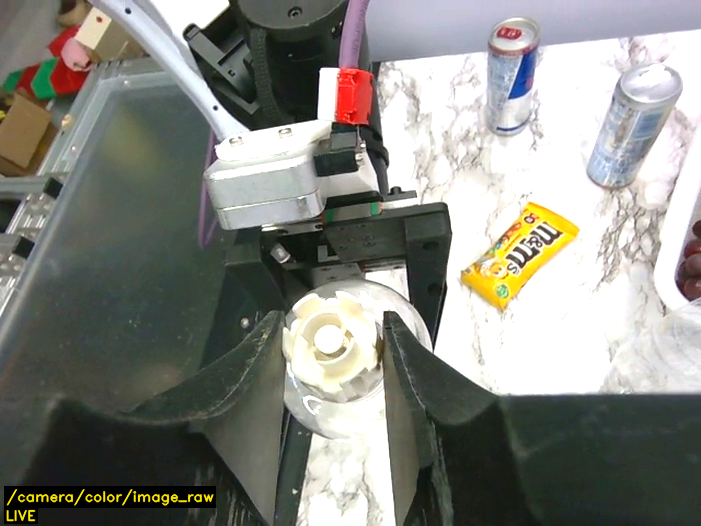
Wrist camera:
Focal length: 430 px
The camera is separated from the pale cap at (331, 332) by 13.4 centimeters.
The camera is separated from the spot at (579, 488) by 2.9 centimeters.
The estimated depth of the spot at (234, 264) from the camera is 20.9 centimeters.
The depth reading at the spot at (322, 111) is 15.6 centimeters.
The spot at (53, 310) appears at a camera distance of 63.7 centimeters.
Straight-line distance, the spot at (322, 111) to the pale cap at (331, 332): 8.0 centimeters.
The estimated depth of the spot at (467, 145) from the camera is 56.8 centimeters.
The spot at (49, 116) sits 187.7 centimeters from the camera.
